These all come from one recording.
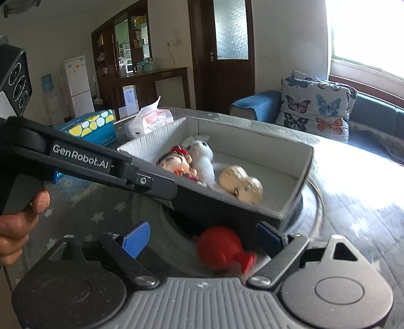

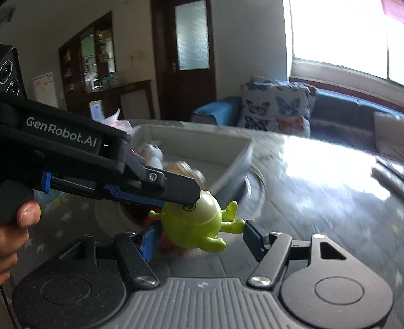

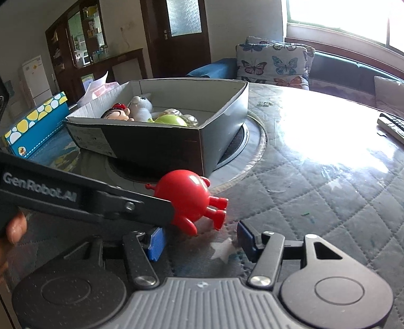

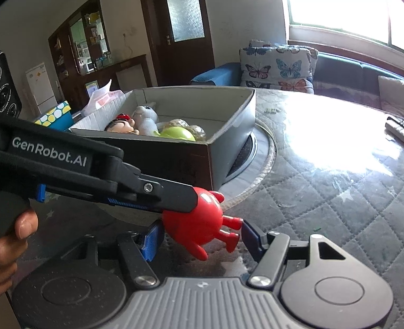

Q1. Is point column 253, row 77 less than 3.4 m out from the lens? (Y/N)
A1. Y

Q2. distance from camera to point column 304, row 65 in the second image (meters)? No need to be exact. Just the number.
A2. 2.0

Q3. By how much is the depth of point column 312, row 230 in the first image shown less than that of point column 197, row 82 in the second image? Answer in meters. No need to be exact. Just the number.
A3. 2.1

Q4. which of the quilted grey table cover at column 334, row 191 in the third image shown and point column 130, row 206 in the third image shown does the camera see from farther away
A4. quilted grey table cover at column 334, row 191 in the third image shown

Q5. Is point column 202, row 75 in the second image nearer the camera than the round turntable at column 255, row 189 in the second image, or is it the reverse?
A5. round turntable at column 255, row 189 in the second image

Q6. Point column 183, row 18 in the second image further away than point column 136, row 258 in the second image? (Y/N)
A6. Y

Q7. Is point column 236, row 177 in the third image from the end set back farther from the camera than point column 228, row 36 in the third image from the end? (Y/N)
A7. N

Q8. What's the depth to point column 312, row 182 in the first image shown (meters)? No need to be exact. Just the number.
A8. 0.3

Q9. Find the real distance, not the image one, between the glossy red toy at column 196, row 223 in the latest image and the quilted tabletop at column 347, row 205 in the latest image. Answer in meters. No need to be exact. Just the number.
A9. 0.2

